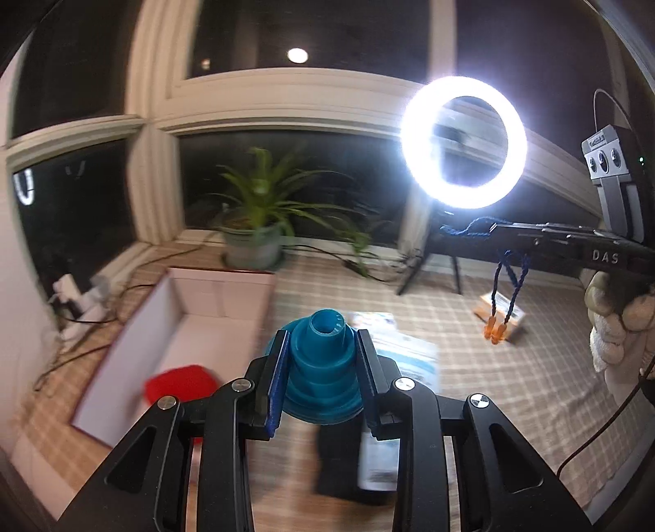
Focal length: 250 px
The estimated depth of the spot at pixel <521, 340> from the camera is 40.6 cm.
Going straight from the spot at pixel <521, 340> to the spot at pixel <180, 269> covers 68.1 cm.
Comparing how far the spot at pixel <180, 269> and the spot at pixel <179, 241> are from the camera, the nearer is the spot at pixel <180, 269>.
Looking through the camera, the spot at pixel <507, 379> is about 32.4 cm away.
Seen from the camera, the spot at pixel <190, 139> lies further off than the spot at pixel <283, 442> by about 29.3 cm.
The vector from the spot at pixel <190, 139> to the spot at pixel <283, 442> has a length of 70.1 cm.
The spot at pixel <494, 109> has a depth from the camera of 31.4 cm.
